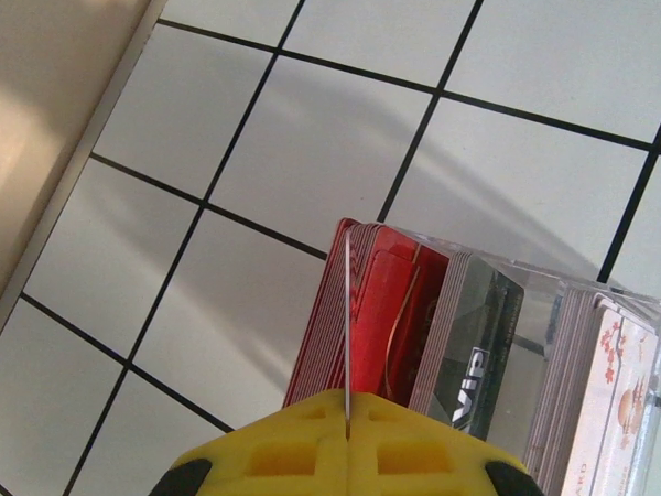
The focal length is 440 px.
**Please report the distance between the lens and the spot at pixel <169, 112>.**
around 27.3 centimetres

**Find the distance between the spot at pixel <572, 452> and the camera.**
around 12.7 centimetres

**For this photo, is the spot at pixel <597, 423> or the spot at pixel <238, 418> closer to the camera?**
the spot at pixel <597, 423>

